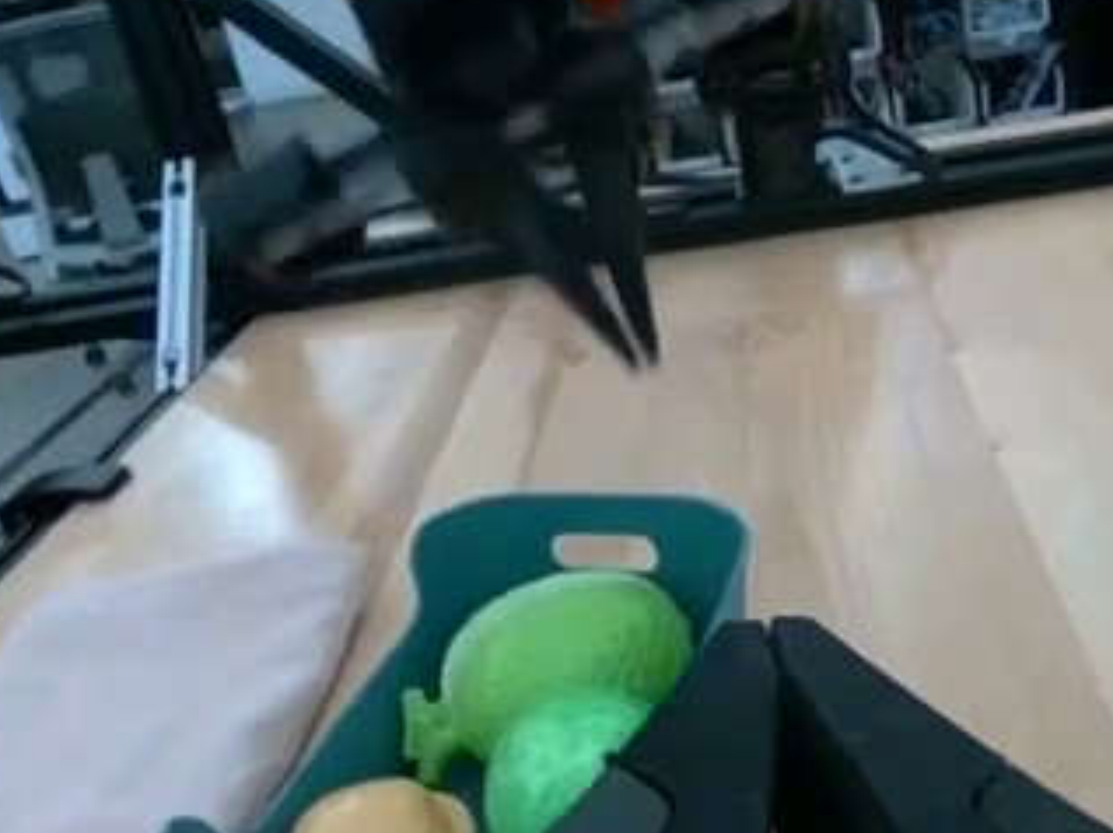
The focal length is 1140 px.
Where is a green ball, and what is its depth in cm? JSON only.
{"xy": [551, 757], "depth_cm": 25.9}
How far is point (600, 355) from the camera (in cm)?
59.7
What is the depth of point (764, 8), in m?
0.313
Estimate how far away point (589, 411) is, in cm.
53.6
